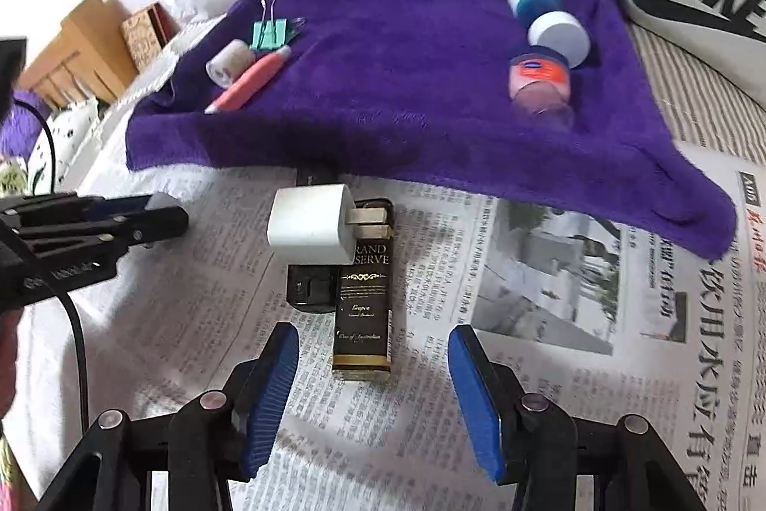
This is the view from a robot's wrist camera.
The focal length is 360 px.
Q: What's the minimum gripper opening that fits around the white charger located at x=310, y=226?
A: The white charger located at x=310, y=226: about 30 mm.
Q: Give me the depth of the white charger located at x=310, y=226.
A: 128 mm.
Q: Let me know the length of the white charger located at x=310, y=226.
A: Around 45 mm, longest side.
